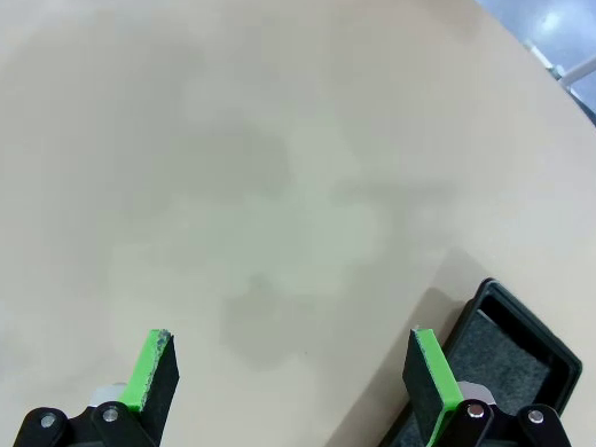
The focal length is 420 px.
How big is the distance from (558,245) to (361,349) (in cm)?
20.1

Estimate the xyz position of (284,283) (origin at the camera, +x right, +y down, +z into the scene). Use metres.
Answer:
(-0.008, 0.038, 0.257)

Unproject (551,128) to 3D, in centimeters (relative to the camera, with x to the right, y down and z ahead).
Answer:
(23.8, -8.7, 32.7)

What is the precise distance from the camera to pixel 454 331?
257 mm

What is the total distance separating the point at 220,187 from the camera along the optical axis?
0.845 ft

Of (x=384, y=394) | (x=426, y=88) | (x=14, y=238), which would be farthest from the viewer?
(x=426, y=88)

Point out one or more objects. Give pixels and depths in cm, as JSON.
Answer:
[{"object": "shallow black grey-lined tray", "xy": [503, 375], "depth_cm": 26.7}]

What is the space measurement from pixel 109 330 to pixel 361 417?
17.4 centimetres

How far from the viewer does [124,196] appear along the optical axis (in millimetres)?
244

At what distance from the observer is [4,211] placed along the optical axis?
22.5 cm

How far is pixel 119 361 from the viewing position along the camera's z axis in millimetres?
229

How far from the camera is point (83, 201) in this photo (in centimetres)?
23.8

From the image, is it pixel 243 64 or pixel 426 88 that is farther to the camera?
pixel 426 88

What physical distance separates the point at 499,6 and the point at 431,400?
167.0 centimetres

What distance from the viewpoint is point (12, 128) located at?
0.762 feet

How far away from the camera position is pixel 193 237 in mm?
250

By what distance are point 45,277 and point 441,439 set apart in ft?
0.791

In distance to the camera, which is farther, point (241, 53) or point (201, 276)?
point (241, 53)
